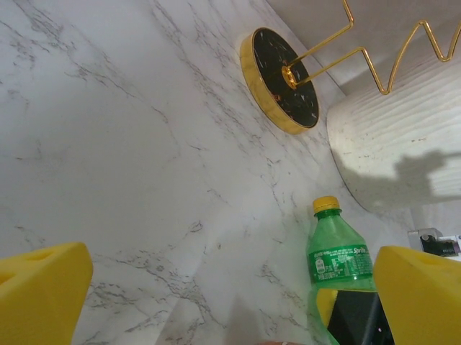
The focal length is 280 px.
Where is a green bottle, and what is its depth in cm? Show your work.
Location: (338, 254)
Edges: (307, 248), (364, 241)
Span in the image = √((364 - 307)² + (248 - 241)²) = 57 px
Real span ≈ 6.0 cm
Depth = focal length · real span / span in the image = 280 · 6.0 / 57 = 29.5 cm
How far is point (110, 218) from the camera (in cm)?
17.8
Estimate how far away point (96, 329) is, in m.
0.153
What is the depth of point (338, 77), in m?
0.605
